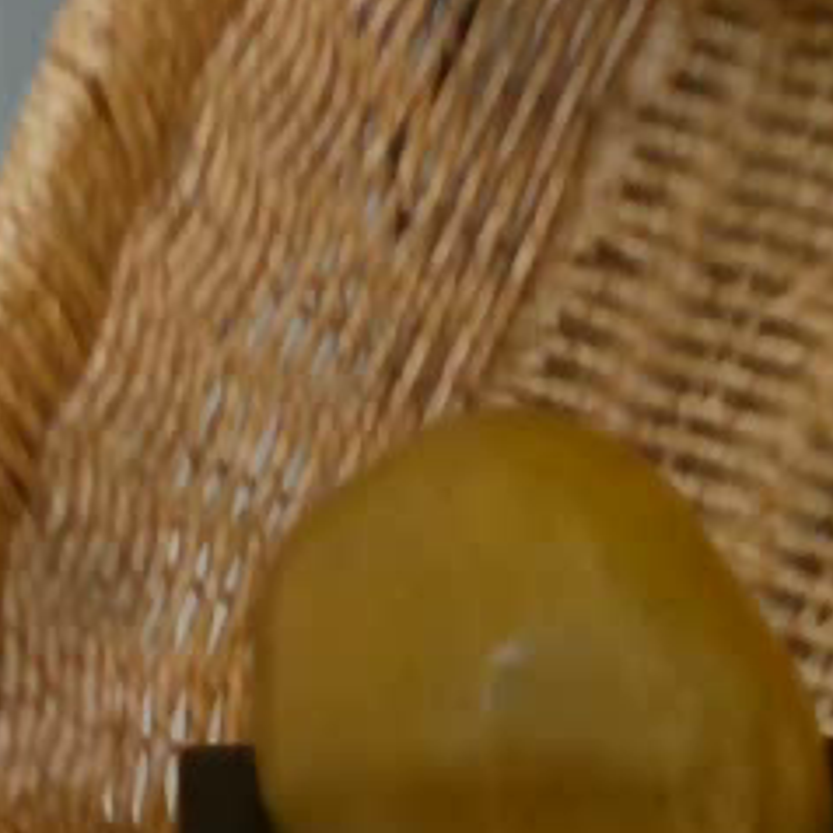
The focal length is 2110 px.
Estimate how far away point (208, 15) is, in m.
0.242
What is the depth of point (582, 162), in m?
0.277
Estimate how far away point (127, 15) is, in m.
0.231
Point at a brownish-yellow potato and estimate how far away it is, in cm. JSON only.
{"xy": [544, 775], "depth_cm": 15.9}
